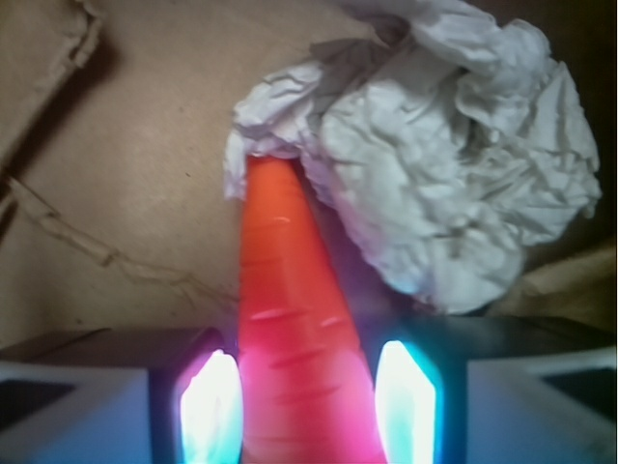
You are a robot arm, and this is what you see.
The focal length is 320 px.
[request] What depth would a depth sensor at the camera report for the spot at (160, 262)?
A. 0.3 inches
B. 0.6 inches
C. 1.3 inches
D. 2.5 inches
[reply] D
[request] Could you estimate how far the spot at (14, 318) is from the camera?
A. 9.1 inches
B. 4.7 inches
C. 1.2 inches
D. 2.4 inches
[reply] D
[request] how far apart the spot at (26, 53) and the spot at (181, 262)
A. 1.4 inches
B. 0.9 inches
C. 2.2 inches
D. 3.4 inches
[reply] C
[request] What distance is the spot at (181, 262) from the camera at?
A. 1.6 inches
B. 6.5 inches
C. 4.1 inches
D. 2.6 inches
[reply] D
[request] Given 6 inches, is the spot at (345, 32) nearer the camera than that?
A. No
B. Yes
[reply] B
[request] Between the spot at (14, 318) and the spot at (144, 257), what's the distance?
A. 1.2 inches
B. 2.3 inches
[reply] A
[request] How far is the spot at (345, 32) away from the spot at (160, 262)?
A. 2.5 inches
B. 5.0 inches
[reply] A
